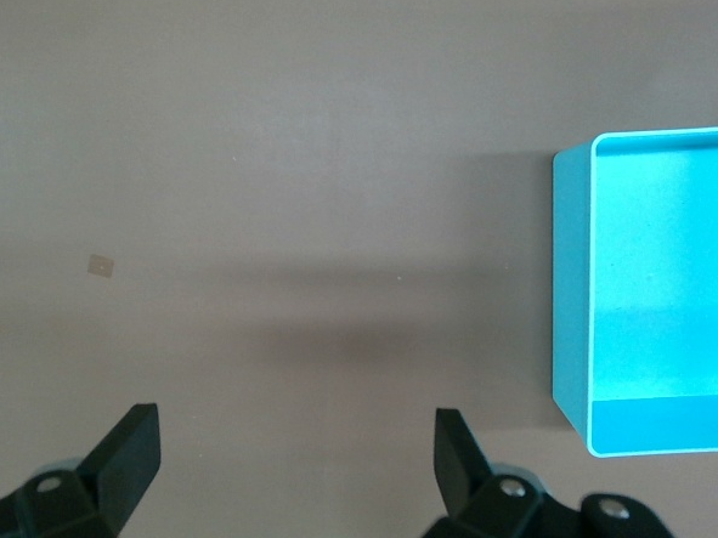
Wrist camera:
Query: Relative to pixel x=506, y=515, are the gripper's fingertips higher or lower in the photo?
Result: higher
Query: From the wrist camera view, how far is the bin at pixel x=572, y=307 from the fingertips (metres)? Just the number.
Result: 0.42
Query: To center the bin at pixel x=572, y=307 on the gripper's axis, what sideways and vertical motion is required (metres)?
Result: 0.27 right, 0.04 down
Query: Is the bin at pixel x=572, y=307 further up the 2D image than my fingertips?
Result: yes
